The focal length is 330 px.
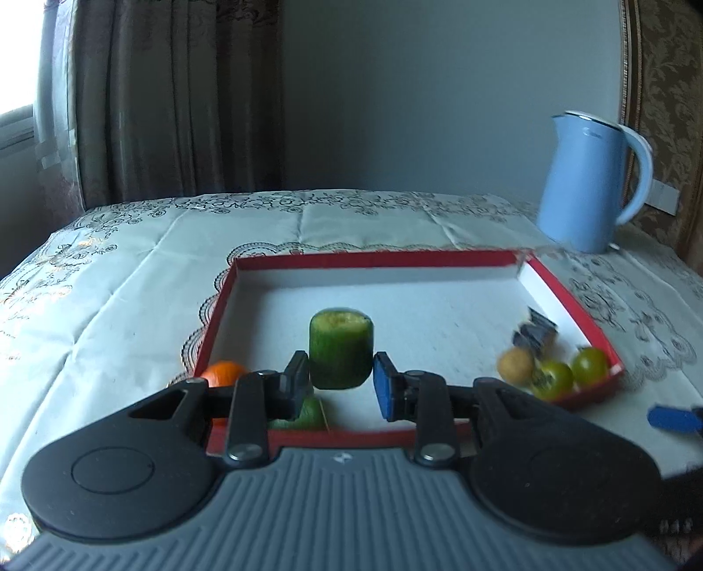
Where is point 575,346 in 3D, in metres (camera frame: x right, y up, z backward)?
(0.213, -0.062, -0.242)

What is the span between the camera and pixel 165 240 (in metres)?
0.404

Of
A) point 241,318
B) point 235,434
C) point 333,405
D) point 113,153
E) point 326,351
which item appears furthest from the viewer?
point 113,153

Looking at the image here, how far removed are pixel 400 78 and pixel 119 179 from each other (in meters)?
0.952

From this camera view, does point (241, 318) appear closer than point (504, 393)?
No

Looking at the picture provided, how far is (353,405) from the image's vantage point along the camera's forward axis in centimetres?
20.5

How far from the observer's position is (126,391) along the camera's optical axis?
19.5cm

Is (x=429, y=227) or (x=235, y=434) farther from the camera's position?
(x=429, y=227)

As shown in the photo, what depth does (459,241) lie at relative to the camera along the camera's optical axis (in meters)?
0.433

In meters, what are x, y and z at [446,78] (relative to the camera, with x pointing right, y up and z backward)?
(0.362, 0.706, -0.956)

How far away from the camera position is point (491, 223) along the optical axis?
51.2 centimetres

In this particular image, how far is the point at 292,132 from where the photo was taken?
1195 mm

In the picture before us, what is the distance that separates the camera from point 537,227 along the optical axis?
1.672 ft

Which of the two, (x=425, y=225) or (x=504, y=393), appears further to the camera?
(x=425, y=225)

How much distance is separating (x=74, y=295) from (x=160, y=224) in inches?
7.74

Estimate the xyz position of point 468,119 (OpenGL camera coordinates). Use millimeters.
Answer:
(442, 566, -1004)

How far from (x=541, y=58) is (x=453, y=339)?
45.46 inches

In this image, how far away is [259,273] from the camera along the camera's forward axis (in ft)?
1.012

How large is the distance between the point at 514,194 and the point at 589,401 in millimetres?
1085

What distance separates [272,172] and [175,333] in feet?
3.730

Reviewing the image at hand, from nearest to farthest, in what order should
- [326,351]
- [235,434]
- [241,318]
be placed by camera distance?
[235,434] < [326,351] < [241,318]

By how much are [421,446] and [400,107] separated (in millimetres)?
1196

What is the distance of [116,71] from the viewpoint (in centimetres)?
48.3
